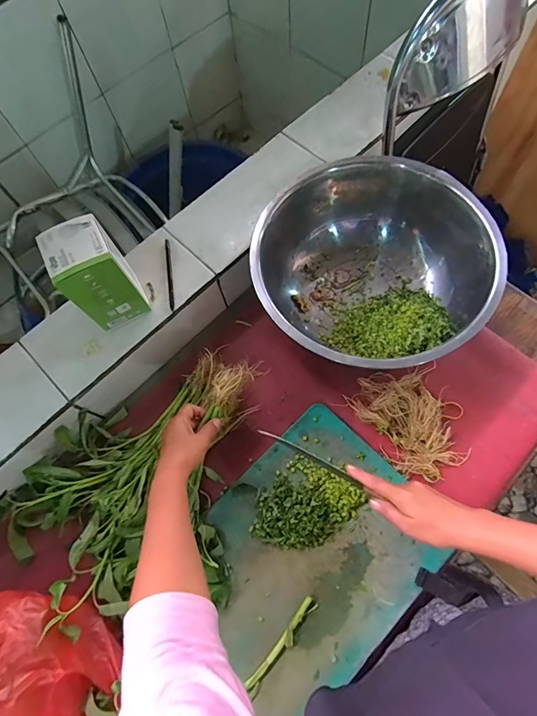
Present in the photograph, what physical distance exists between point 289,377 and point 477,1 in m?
0.696

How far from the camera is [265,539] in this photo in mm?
570

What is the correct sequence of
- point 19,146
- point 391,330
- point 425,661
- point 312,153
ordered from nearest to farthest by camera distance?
point 425,661 < point 391,330 < point 312,153 < point 19,146

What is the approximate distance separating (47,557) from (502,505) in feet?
4.169

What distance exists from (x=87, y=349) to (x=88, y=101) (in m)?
1.036

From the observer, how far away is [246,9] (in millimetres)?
1296

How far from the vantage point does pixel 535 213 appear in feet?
4.815

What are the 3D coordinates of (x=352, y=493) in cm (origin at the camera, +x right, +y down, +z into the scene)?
(12.7, 20.4, 57.3)

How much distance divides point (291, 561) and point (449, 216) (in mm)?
615

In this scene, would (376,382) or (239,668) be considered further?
(376,382)

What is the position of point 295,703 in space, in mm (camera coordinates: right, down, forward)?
(35, 449, 492)

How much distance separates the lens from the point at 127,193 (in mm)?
1311

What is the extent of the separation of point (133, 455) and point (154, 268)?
30.9 centimetres

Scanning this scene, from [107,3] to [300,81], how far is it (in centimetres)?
61.6

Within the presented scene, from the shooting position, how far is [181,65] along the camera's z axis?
54.70 inches

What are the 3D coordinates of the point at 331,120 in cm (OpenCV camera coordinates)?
(12.0, -45.1, 73.7)

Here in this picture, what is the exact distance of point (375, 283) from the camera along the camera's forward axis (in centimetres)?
73.1

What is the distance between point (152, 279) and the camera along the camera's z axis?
0.644 meters

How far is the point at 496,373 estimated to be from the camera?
0.653 metres

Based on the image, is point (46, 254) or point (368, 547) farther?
point (368, 547)

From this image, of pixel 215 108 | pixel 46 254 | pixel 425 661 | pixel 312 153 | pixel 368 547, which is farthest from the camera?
pixel 215 108

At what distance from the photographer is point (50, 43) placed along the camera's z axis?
106.8 centimetres

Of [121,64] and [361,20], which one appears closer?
[361,20]
